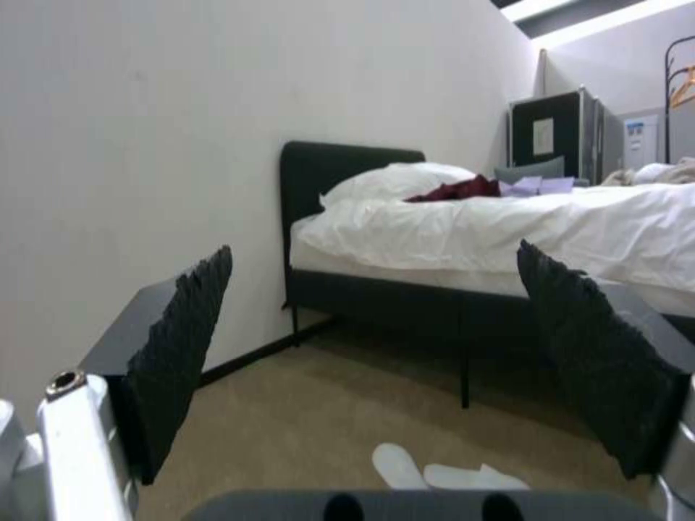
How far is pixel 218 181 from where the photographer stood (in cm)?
153.7

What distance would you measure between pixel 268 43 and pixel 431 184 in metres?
0.95

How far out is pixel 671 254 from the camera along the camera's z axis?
805 millimetres

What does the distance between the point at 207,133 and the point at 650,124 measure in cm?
391.9

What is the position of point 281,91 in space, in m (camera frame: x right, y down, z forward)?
(-0.335, -0.633, 1.742)

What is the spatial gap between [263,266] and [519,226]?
1.16 metres

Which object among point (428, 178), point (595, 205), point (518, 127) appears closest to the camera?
point (595, 205)

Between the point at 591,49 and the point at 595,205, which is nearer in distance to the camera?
the point at 595,205

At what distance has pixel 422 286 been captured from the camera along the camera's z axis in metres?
1.26

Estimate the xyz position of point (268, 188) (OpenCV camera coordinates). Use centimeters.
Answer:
(-39.1, -26.9, 172.5)

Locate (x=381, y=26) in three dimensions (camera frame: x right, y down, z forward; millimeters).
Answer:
(208, -1139, 2264)

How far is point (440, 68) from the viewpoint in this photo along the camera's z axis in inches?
111.79

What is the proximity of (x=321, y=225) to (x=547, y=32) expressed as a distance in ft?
15.63

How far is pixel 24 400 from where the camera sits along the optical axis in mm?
1084

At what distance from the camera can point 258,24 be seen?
162.2cm

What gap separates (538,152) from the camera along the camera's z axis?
3.74m

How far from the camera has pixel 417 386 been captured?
1.37m

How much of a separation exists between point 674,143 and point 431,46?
2.09 metres

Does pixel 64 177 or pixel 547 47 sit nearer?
pixel 64 177

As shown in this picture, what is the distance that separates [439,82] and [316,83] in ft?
4.49

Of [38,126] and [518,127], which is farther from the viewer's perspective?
[518,127]

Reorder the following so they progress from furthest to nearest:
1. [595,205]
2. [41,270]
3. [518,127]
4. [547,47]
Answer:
1. [547,47]
2. [518,127]
3. [41,270]
4. [595,205]

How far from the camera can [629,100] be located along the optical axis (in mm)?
4114
